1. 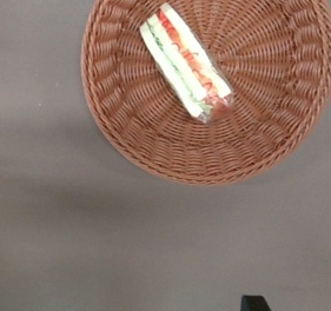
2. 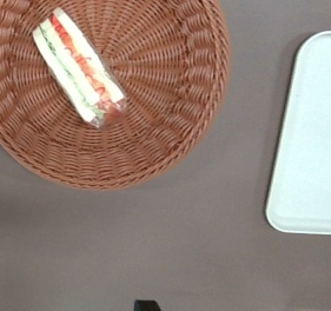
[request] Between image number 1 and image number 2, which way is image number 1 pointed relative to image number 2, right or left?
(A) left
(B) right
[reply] (A)
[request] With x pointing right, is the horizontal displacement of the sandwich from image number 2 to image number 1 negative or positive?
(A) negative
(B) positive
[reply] (B)
